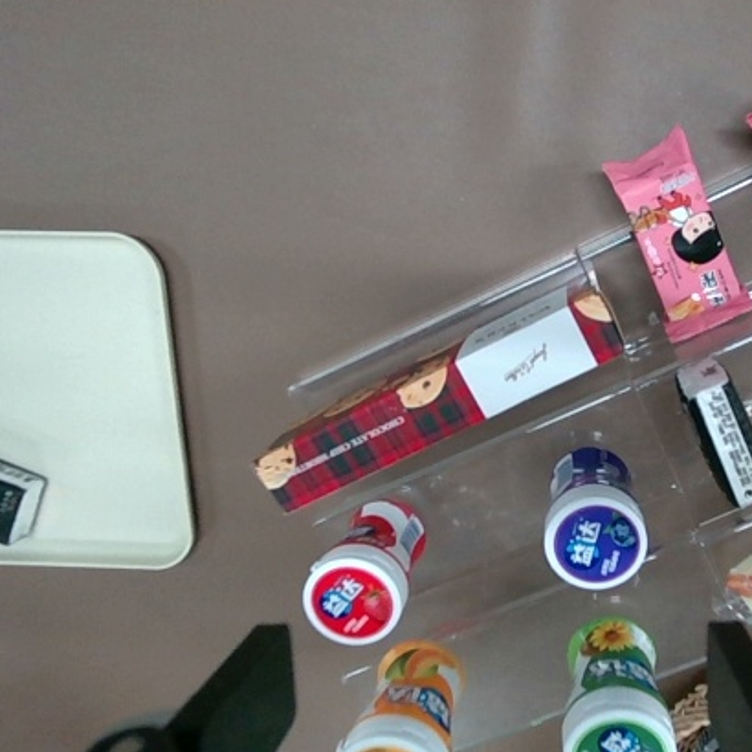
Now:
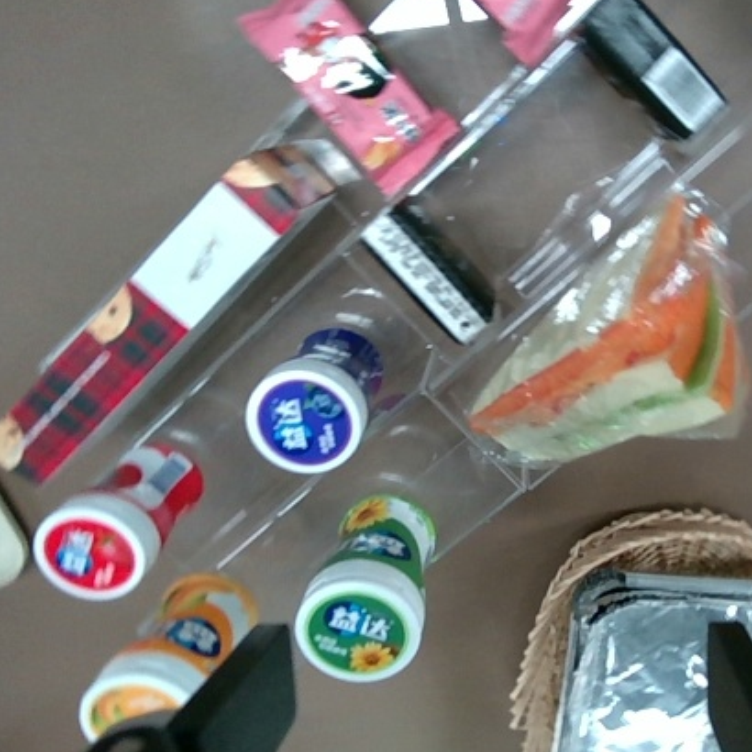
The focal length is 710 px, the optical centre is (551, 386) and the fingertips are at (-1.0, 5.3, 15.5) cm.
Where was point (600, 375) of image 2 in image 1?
out of view
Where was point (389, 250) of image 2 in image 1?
[712, 414]
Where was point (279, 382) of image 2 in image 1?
[592, 504]
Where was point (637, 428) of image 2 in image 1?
out of view
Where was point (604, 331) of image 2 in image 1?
out of view
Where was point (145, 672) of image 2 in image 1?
[410, 739]
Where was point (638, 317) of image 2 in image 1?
out of view
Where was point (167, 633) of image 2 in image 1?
[418, 701]
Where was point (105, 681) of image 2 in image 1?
[373, 737]
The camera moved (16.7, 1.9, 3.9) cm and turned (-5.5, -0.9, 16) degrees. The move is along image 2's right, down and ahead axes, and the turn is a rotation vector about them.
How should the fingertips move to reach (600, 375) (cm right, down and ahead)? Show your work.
Same point in image 1: out of view, so can't triangulate
Estimated depth: about 27.4 cm
Right of the camera = (x - centre x) * depth / focal length = (600 - 551) * 27.4 / 710 = 1.9 cm
Down from the camera = (y - centre y) * depth / focal length = (375 - 386) * 27.4 / 710 = -0.4 cm
Offset = (right, down, depth) - fingertips = (1.9, -0.4, 27.4) - (-1.0, 5.3, 15.5) = (2.9, -5.7, 11.9) cm
Would closing now pinch that exact spot? no
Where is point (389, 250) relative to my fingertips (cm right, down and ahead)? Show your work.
Same point in image 1: (712, 414)
Lens distortion: small
Corrected for the turn = (712, 414) rotated by (5.5, 0.9, -16) degrees = (716, 299)
Disparity in x = 716 - 389 = 327 px
Pixels from centre = 716 - 551 = 165 px
Depth = (focal length * move right - pixels from centre * move ahead) / disparity = (710 * 16.7 - 165 * 3.9) / 327 = (11857 - 643.5) / 327 = 11213.5 / 327 = 34.3 cm
Right of the camera = (x - centre x) * depth / focal length = (389 - 551) * 34.3 / 710 = -7.8 cm
Down from the camera = (y - centre y) * depth / focal length = (250 - 386) * 34.3 / 710 = -6.6 cm
Offset = (right, down, depth) - fingertips = (-7.8, -6.6, 34.3) - (-1.0, 5.3, 15.5) = (-6.8, -11.9, 18.8) cm
Would closing now pinch that exact spot? no
